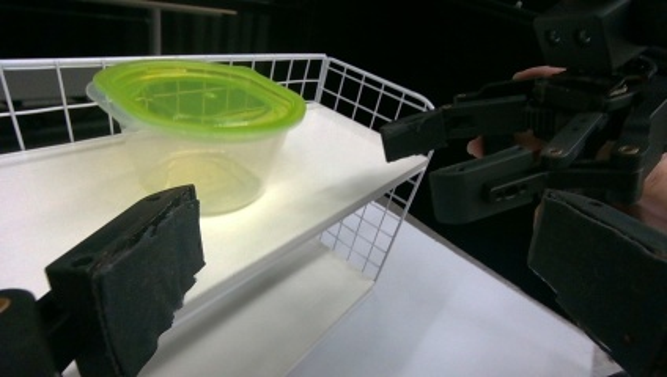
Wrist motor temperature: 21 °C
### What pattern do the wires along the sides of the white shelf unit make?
The thin white wires cross each other to form a grid.

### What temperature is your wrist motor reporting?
21 °C

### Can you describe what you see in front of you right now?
A clear round container with a green lid sits on the upper level of a white wire rack. My dark gripper jaws are at the lower left and right, and another black gripper with part of a person's hand behind it is on the right. The background is mostly dark.

### From this vantage point, how far off is the spot at (186, 95)? Measure in millimeters.
The spot at (186, 95) is at a depth of 216mm.

### checking depth order, the green lid at pixel (197, 95) or the spot at (589, 352) nearer the camera?
When the green lid at pixel (197, 95) and the spot at (589, 352) are compared by distance to the camera, the closer is the green lid at pixel (197, 95).

### Camera-to-spot at (579, 143) range? Measure in millimeters.
Seen from the camera, the spot at (579, 143) lies at a depth of 141mm.

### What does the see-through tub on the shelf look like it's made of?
Clear plastic

### From this vantage point, how far off is the spot at (154, 222)? Measure in millimeters.
The distance between the lens and the spot at (154, 222) is 72mm.

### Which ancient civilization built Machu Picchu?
The Inca

